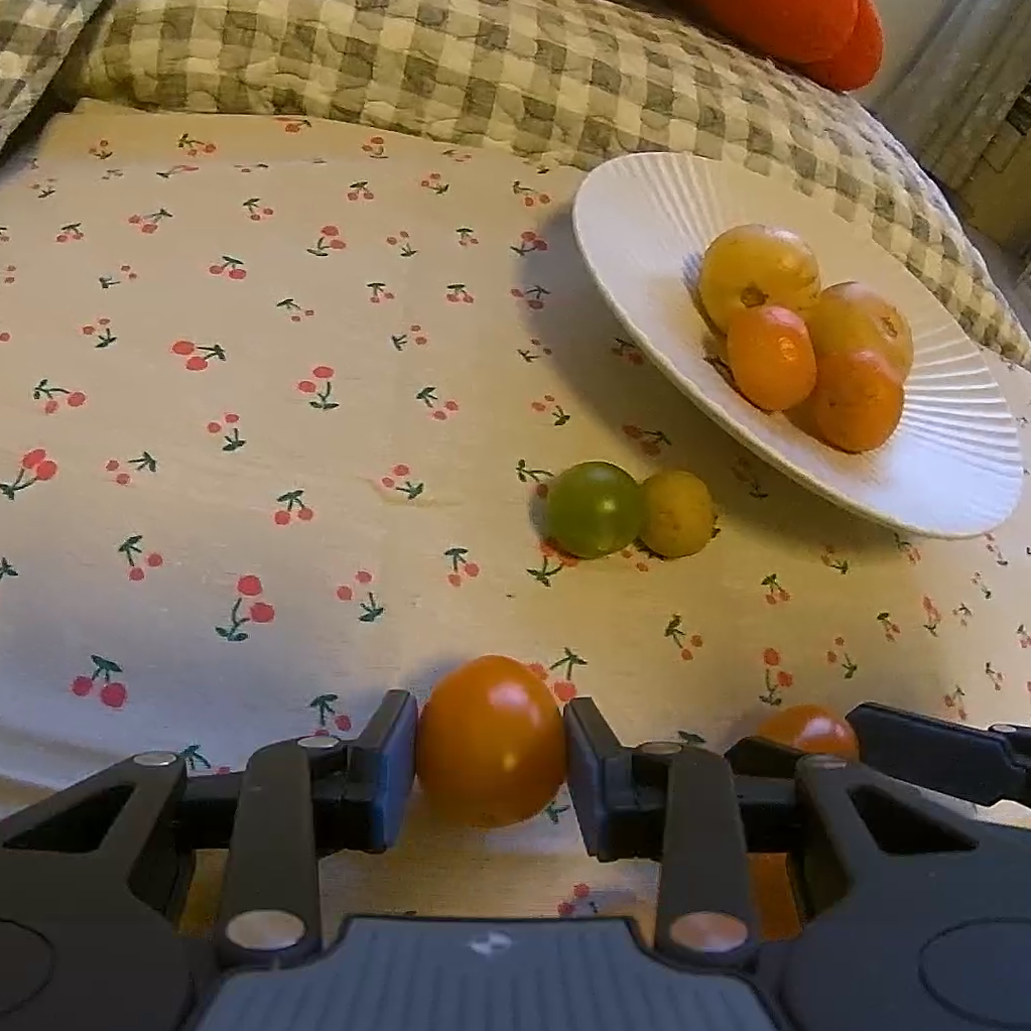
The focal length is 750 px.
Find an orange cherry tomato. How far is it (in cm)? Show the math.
Position in the image: (492, 743)
Endpoints: (491, 655), (491, 828)
Size in the image = 828 - 655 = 173 px
Real size ≈ 3.5 cm
Depth = focal length · real size / size in the image = 750 · 3.5 / 173 = 15.2 cm
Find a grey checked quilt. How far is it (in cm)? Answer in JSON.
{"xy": [351, 40], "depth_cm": 28.8}
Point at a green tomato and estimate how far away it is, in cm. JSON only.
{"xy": [592, 507], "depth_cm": 20.7}
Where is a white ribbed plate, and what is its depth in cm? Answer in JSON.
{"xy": [942, 455], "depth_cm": 26.6}
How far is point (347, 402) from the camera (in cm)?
22.7
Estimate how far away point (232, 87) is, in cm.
28.9
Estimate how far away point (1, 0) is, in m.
0.21
